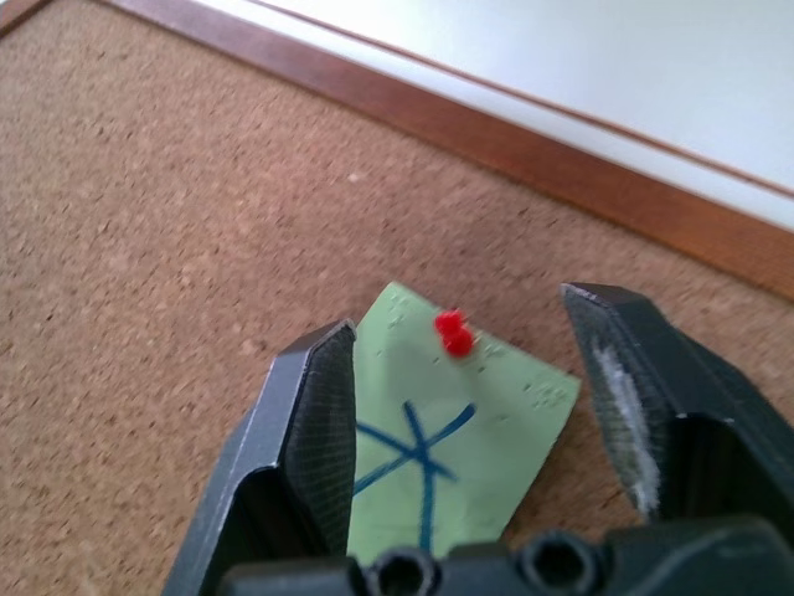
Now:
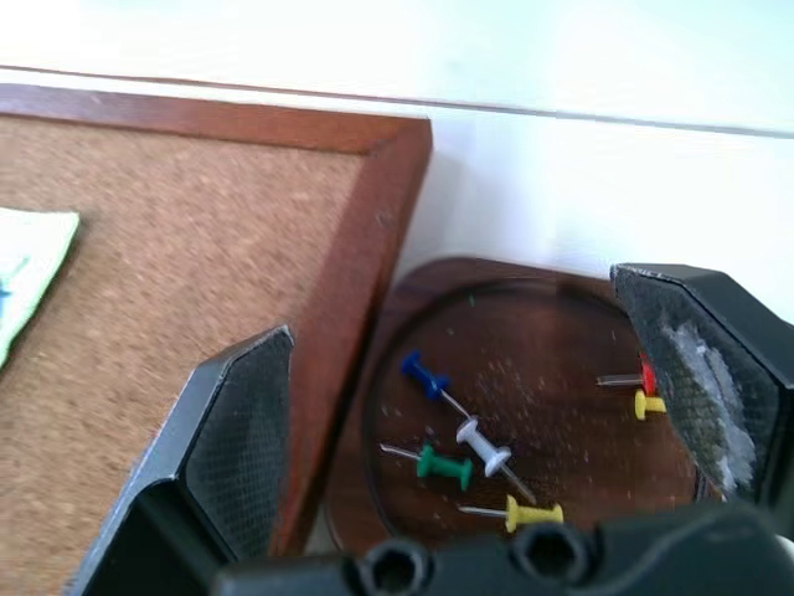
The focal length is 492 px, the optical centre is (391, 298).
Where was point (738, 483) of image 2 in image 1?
on the gripper
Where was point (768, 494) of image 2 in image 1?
on the gripper
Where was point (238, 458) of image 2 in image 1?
on the gripper
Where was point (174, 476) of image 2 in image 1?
on the gripper
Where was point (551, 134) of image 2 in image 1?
out of view
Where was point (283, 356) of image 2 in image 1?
on the gripper
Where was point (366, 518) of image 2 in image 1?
out of view
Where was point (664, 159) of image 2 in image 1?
out of view
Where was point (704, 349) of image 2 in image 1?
on the gripper
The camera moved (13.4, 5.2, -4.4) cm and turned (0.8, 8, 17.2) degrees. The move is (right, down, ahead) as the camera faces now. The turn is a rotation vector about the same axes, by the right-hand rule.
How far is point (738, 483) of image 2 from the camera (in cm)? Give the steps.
Match in image 1: it moves with the camera, so can't triangulate
Estimated depth ≈ 6.7 cm
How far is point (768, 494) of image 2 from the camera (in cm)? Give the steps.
Match in image 1: it moves with the camera, so can't triangulate
Estimated depth ≈ 6.3 cm
